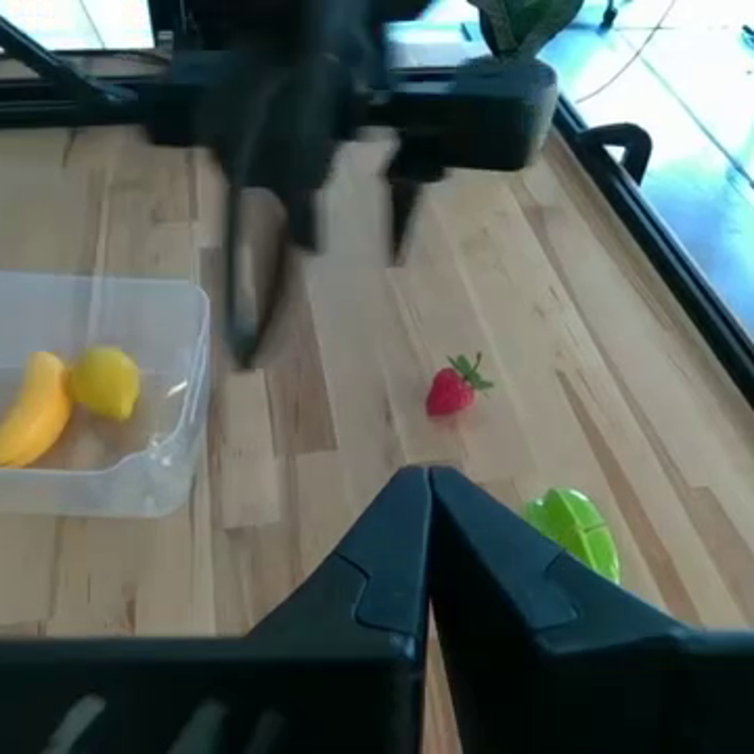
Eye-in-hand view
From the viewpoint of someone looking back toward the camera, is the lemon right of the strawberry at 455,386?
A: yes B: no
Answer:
A
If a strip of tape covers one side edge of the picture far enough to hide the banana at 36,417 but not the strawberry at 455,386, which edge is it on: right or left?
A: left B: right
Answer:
A
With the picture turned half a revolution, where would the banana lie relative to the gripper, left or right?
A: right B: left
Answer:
A
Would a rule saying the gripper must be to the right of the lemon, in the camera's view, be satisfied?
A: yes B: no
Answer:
A
